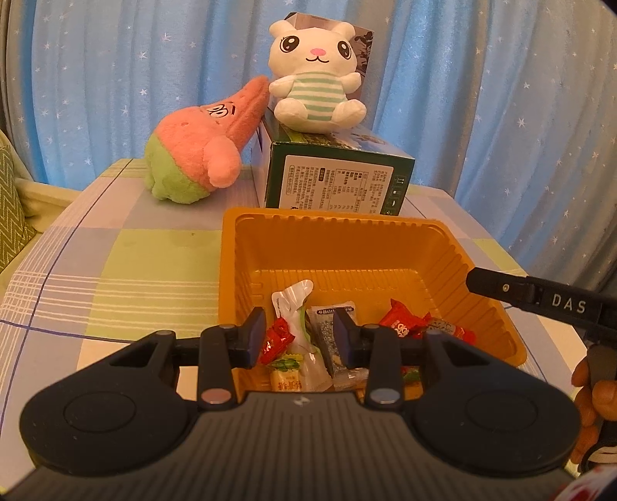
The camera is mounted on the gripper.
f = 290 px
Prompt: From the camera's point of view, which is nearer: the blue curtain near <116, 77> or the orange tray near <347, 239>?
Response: The orange tray.

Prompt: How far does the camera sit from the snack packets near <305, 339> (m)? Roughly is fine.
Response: 0.23 meters.

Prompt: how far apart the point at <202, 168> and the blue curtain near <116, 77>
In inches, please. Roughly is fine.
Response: 24 inches.

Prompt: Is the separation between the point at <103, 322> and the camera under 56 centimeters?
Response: Yes.

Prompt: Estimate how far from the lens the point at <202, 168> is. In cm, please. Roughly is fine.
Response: 37 centimeters.

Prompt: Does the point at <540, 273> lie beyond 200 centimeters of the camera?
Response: No.

